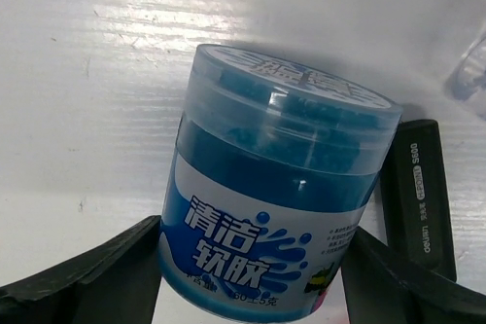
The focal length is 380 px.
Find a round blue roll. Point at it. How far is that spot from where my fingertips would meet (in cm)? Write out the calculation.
Where the fingertips would meet: pixel (251, 229), depth: about 14.9 cm
Round blue roll: pixel (272, 202), depth: about 10.2 cm
Forward = object depth - fingertip depth = 10.2 - 14.9 = -4.7 cm
Right of the fingertips: about 0.7 cm
Down from the fingertips: about -1.2 cm
Straight-line distance = sqrt(forward^2 + right^2 + down^2) = sqrt((-4.7)^2 + 0.7^2 + (-1.2)^2) = 4.9 cm
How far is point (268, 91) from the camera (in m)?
0.093
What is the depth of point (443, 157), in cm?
15.7
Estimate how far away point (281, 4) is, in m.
0.136
